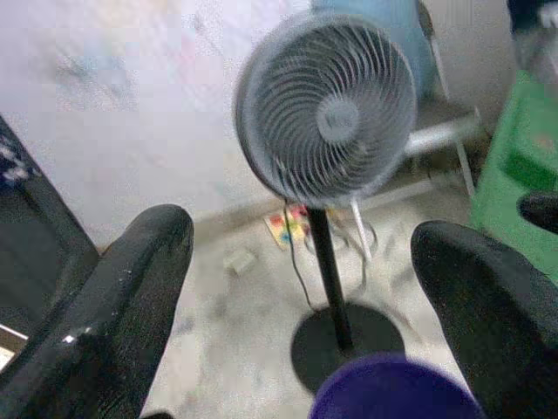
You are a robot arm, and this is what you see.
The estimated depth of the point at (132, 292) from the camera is 63 millimeters.
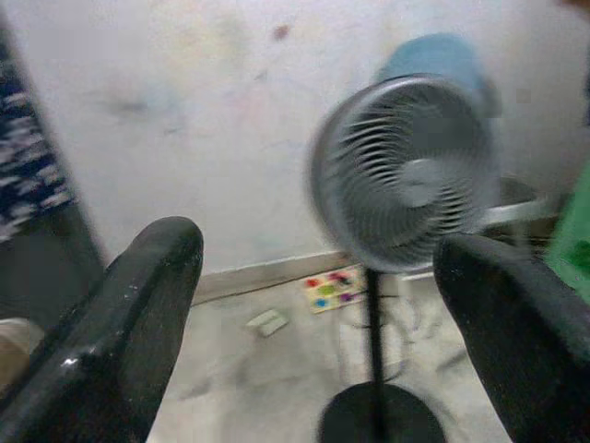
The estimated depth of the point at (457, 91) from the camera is 484 millimeters.
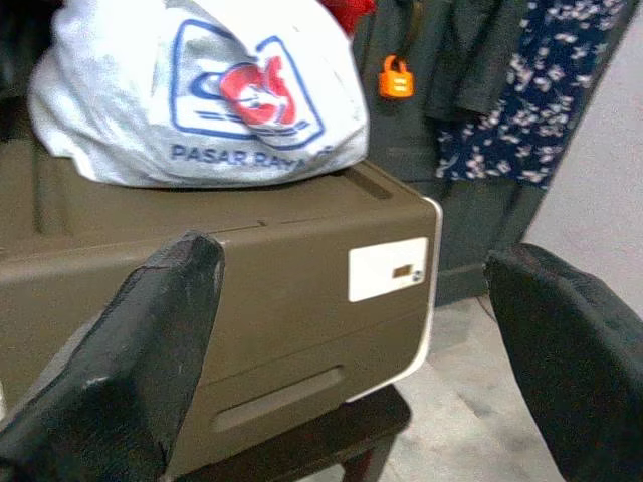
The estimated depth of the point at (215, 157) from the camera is 387 millimeters.
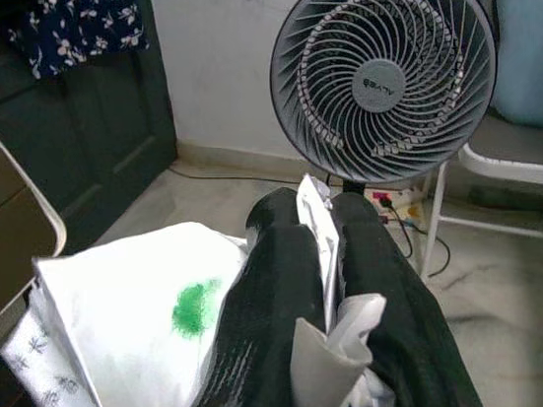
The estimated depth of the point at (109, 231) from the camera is 1271 millimeters.
